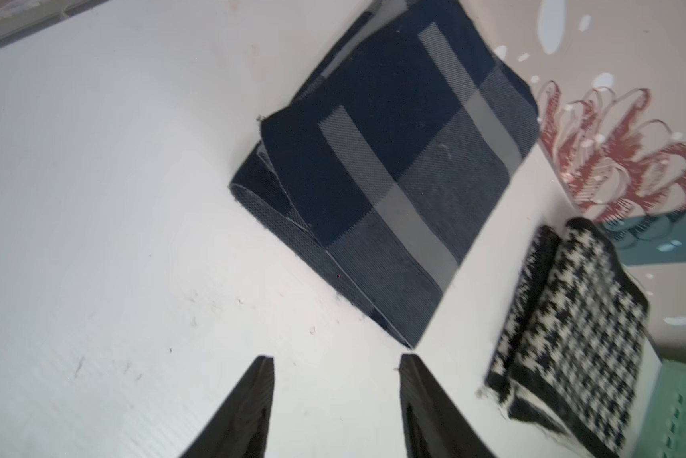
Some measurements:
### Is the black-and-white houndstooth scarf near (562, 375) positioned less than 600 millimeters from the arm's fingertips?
yes

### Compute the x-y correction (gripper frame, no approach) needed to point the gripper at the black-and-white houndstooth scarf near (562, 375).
right 221 millimeters, then down 165 millimeters

